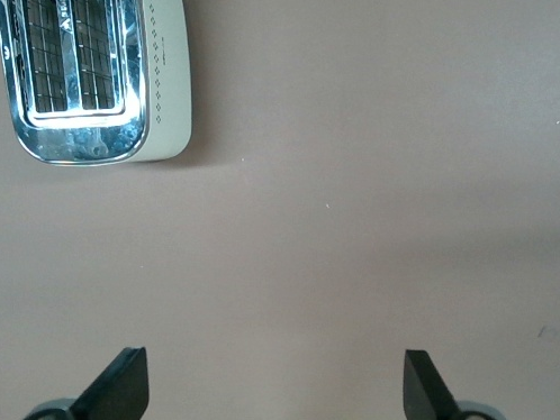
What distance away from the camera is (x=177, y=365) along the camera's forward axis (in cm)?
69.0

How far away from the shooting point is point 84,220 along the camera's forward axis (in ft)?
2.211

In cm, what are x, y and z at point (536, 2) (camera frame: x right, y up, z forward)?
(34.7, 28.1, 56.7)

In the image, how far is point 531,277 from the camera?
0.615 m

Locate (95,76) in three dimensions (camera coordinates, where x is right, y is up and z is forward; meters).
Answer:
(-0.203, 0.146, 0.488)

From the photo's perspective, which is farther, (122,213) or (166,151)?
(122,213)

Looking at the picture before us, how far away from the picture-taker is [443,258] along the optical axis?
625 mm

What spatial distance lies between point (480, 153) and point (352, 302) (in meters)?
0.284

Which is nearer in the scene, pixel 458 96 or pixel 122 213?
pixel 458 96

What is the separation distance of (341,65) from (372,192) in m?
0.184

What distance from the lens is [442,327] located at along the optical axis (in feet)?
2.095

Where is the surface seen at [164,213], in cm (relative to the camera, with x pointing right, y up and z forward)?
(-17.1, -0.6, 65.9)

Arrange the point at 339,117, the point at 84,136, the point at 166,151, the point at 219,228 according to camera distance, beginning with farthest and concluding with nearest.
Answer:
the point at 219,228
the point at 339,117
the point at 166,151
the point at 84,136

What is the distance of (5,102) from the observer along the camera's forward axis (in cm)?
66.2

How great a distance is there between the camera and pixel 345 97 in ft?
2.000

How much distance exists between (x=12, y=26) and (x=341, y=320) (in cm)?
55.3

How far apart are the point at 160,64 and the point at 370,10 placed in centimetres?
29.6

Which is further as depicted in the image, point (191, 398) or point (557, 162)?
point (191, 398)

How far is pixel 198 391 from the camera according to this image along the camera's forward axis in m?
0.692

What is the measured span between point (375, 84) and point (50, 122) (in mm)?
408

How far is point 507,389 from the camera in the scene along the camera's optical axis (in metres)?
0.640

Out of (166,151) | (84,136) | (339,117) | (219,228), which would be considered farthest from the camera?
(219,228)

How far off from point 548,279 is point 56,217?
739mm
